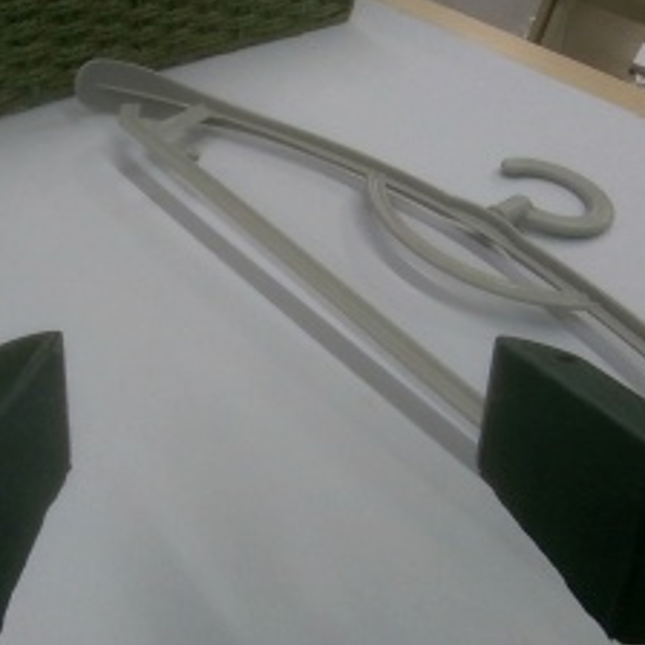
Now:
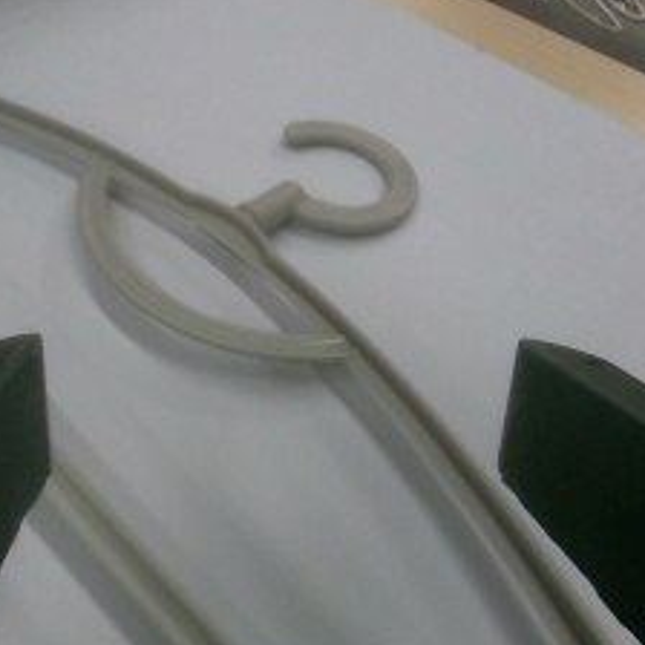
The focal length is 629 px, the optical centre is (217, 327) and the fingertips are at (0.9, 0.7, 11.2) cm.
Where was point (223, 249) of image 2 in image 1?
[477, 237]
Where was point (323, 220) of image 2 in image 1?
[548, 224]
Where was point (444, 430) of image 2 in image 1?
out of view
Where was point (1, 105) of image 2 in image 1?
[293, 131]
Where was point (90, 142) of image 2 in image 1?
[367, 160]
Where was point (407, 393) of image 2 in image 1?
[643, 330]
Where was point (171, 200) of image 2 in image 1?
[434, 202]
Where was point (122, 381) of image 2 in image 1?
[422, 316]
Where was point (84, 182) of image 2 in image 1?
[367, 187]
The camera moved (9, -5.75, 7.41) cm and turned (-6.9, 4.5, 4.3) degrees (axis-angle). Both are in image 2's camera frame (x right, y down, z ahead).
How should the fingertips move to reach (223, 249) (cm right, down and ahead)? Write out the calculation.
In image 1: (477, 237)
Lens distortion: small
With the camera's turn undone = (477, 237) rotated by (6.9, -4.5, -4.3) degrees = (417, 144)
Parallax in x = 417 - 223 = 194 px
Pixels from centre = 417 - 217 = 200 px
Depth = (focal length * move right - pixels from centre * move ahead) / parallax = (629 * 9 - 200 * 7.41) / 194 = (5661 - 1482) / 194 = 4179 / 194 = 21.5 cm
Right of the camera = (x - centre x) * depth / focal length = (223 - 217) * 21.5 / 629 = 0.2 cm
Down from the camera = (y - centre y) * depth / focal length = (249 - 327) * 21.5 / 629 = -2.7 cm
From the fingertips = (right, down, depth) - fingertips = (0.2, -2.7, 21.5) - (0.9, 0.7, 11.2) = (-0.7, -3.4, 10.3) cm
Between the fingers? no
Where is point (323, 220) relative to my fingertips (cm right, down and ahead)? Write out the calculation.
In image 1: (548, 224)
Lens distortion: small
With the camera's turn undone = (548, 224) rotated by (6.9, -4.5, -4.3) degrees = (485, 127)
Parallax in x = 485 - 323 = 162 px
Pixels from centre = 485 - 217 = 268 px
Depth = (focal length * move right - pixels from centre * move ahead) / parallax = (629 * 9 - 268 * 7.41) / 162 = (5661 - 1985.88) / 162 = 3675.12 / 162 = 22.7 cm
Right of the camera = (x - centre x) * depth / focal length = (323 - 217) * 22.7 / 629 = 3.8 cm
Down from the camera = (y - centre y) * depth / focal length = (220 - 327) * 22.7 / 629 = -3.9 cm
From the fingertips = (right, down, depth) - fingertips = (3.8, -3.9, 22.7) - (0.9, 0.7, 11.2) = (2.9, -4.6, 11.5) cm
Between the fingers? no
